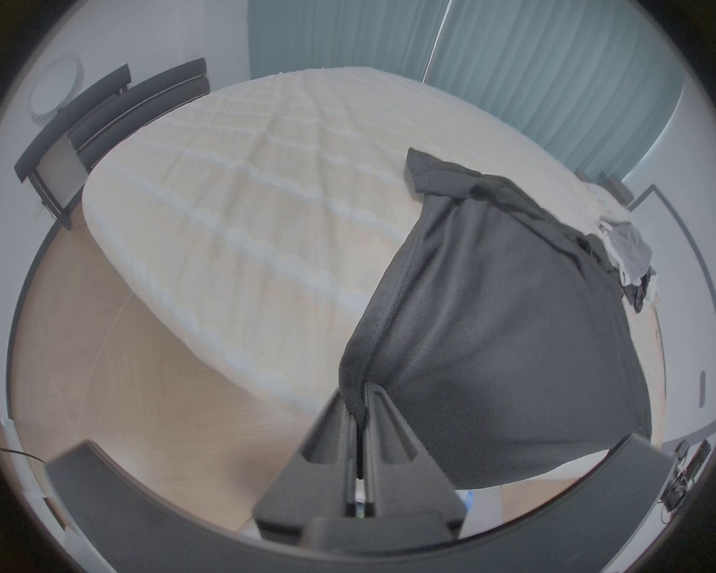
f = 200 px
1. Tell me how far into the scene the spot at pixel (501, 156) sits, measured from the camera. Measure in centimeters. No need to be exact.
35 cm
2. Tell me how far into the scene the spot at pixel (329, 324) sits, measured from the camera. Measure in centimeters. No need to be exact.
13 cm
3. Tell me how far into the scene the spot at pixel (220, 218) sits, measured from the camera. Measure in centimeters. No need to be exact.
15 cm
